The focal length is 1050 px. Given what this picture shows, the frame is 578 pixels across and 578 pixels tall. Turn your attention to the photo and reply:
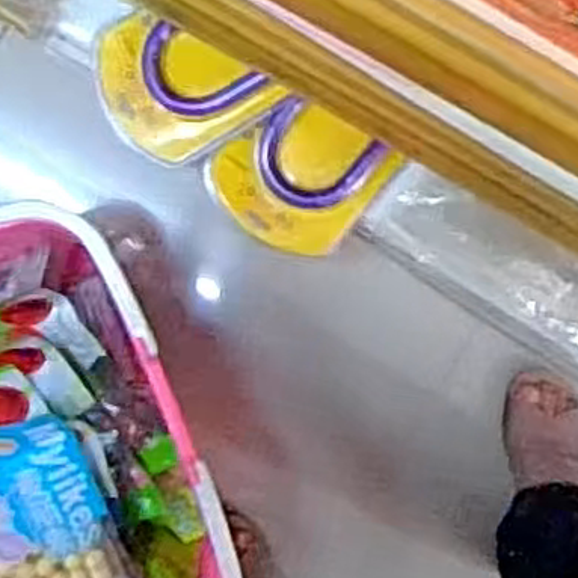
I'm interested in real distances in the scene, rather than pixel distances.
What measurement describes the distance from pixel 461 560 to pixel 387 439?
148mm

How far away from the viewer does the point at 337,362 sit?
1.191m

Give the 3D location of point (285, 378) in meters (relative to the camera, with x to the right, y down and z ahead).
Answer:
(-0.004, 0.102, 1.199)

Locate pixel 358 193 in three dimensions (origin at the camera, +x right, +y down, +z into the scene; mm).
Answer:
(66, -91, 1022)

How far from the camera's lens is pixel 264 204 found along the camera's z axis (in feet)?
3.382

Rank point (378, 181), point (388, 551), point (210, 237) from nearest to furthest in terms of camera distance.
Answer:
point (378, 181) → point (388, 551) → point (210, 237)

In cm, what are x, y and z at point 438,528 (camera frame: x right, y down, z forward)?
(15.9, 25.7, 112.8)

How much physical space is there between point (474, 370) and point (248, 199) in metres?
0.325

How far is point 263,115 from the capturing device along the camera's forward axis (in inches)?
39.20

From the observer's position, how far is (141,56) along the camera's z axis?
98.2 cm

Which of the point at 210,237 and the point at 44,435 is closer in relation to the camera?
the point at 44,435

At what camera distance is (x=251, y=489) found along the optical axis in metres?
1.159

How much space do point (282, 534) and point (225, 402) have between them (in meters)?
0.167

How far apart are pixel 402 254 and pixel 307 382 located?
223 millimetres

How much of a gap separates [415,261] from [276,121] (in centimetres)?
19.5

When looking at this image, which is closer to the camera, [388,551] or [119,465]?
[119,465]

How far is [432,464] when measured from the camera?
1.141 m

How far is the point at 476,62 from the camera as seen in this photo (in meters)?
0.540

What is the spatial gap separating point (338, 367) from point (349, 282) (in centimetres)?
9.9

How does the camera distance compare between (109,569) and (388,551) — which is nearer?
(109,569)

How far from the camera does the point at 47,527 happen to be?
0.907 meters

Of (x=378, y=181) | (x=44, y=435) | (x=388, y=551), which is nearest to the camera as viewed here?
(x=44, y=435)

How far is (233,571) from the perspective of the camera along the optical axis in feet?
2.999
